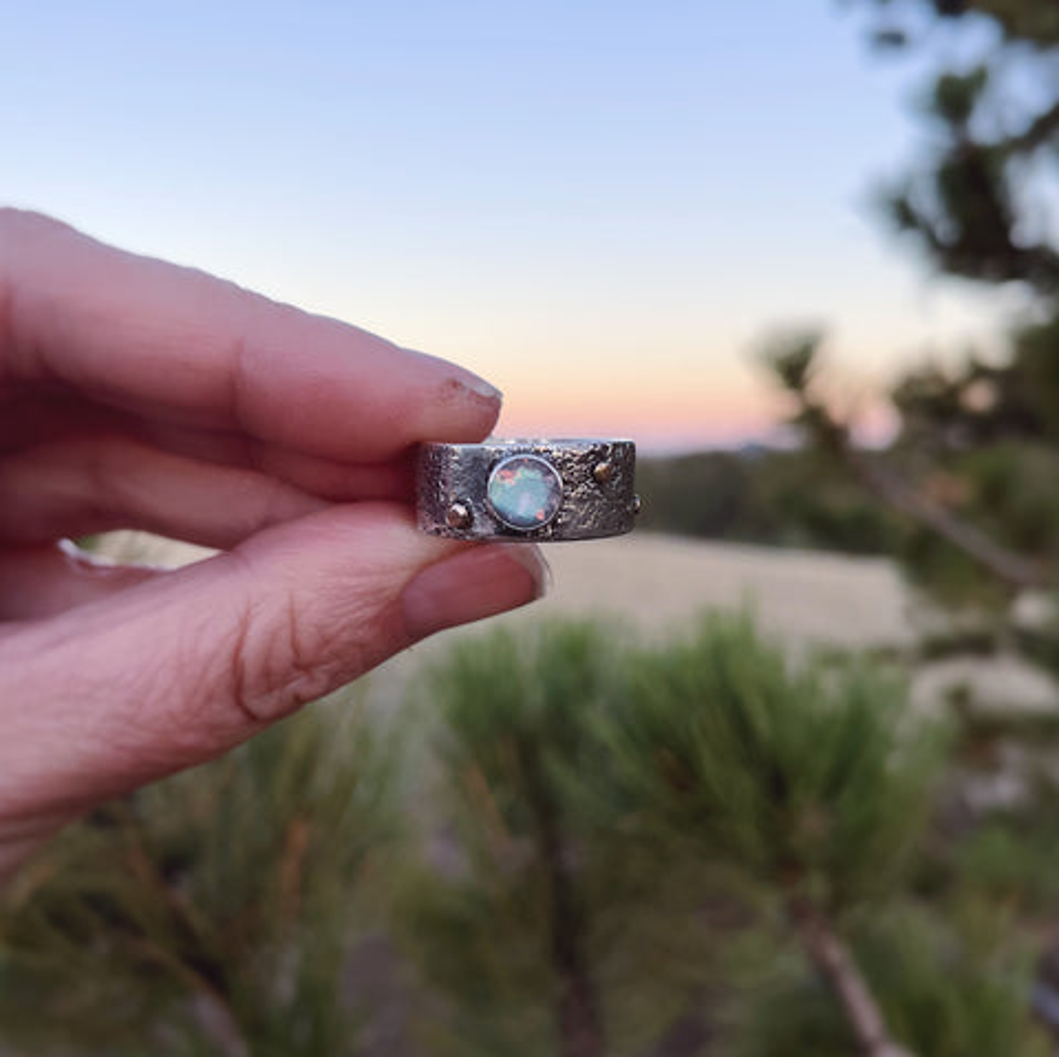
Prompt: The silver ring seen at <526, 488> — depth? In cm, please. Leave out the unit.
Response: 13.6

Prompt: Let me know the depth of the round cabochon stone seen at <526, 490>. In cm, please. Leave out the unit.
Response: 13.6

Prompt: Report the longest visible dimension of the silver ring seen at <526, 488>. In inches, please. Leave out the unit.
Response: 0.8

